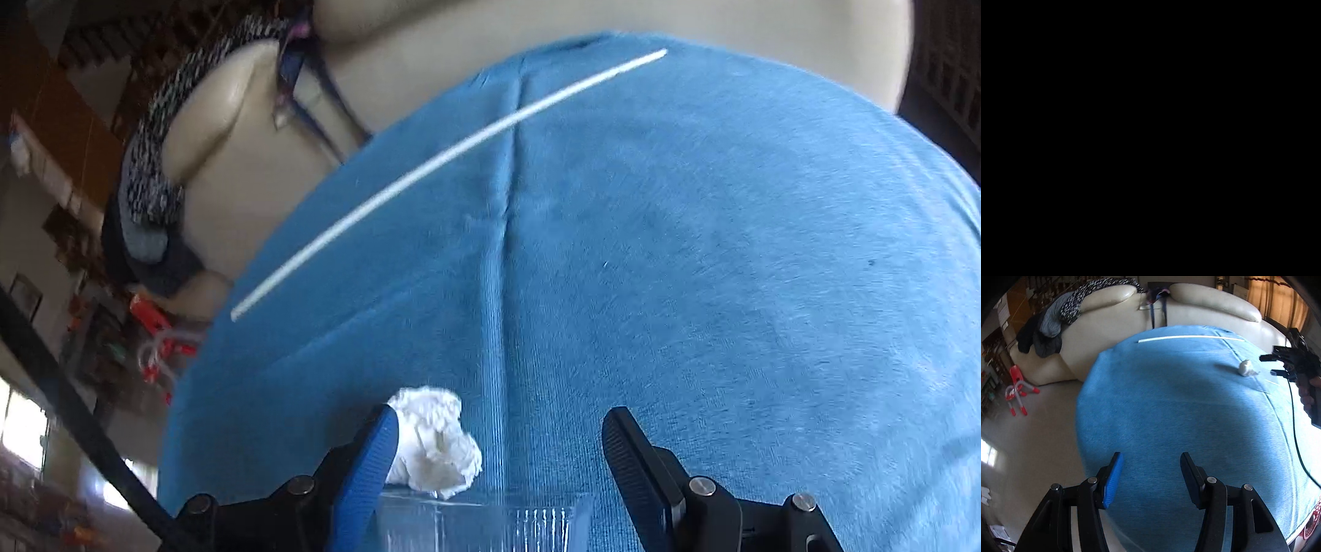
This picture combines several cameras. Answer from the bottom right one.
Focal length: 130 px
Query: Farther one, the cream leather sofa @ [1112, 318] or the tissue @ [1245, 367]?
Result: cream leather sofa
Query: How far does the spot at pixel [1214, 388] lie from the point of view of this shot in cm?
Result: 23.2
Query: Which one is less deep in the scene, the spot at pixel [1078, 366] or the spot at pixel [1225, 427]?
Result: spot at pixel [1225, 427]
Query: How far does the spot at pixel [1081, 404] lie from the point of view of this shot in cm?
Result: 21.3
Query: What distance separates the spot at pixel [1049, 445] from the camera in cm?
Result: 82.7
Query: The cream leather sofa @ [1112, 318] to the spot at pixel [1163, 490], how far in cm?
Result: 79.2
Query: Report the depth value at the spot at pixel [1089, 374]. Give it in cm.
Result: 25.7
